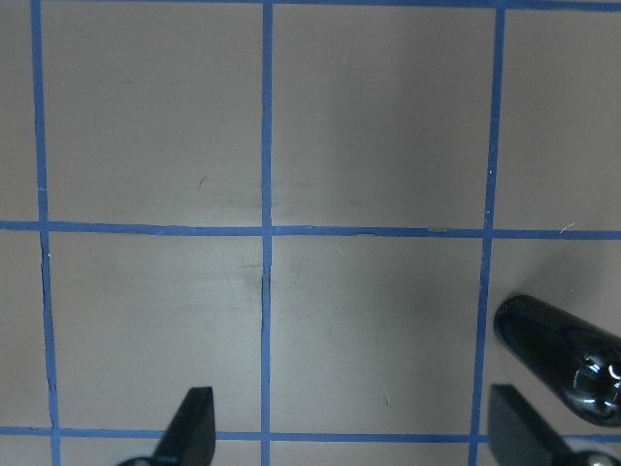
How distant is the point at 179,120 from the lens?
0.473 metres

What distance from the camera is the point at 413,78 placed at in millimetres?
471

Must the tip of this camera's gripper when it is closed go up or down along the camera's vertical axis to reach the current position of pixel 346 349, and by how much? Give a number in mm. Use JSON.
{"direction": "down", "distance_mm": 74}

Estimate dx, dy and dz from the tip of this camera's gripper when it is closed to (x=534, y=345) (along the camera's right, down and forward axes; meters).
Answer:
(0.190, 0.045, 0.252)

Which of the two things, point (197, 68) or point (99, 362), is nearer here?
point (197, 68)

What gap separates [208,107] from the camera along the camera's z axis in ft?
1.548

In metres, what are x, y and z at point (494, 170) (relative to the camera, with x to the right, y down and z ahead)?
(0.193, -0.067, 0.483)

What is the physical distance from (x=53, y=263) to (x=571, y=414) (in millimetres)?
611

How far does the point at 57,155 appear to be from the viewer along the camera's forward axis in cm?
47.7

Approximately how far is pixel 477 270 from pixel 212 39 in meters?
0.376

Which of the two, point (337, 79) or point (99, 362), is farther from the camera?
point (99, 362)

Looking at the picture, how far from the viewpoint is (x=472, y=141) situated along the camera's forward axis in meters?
0.479

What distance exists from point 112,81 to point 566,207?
503 millimetres

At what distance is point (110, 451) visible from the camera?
517 millimetres

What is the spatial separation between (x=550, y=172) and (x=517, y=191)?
0.040m

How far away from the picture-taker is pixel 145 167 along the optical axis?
47.9cm

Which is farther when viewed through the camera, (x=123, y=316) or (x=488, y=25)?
(x=123, y=316)

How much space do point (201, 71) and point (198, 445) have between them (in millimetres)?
419

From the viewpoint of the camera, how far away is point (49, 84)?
46.8 cm

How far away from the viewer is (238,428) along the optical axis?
514 millimetres

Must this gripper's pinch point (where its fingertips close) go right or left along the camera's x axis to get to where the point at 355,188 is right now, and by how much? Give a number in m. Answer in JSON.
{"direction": "right", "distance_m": 0.032}

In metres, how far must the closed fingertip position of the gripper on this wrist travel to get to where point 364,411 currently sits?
0.384

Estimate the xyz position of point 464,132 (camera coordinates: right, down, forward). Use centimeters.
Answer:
(15.9, -10.6, 47.8)

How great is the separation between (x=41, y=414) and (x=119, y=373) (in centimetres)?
10.5

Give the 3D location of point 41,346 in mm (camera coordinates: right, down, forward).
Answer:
(-306, 128, 501)
